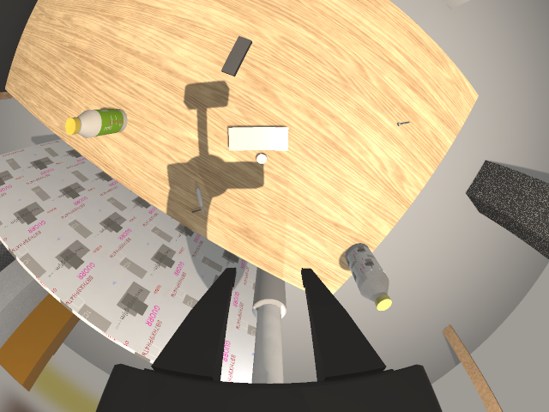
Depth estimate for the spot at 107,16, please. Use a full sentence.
The distance between the lens and the spot at 107,16 is 0.319 metres.

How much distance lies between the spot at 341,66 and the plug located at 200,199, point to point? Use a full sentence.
The distance separating the spot at 341,66 and the plug located at 200,199 is roughly 0.393 metres.

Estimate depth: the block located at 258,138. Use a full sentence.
The block located at 258,138 lies at roughly 0.398 metres from the camera.

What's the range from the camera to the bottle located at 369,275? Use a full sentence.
The bottle located at 369,275 has a depth from the camera of 0.410 metres.

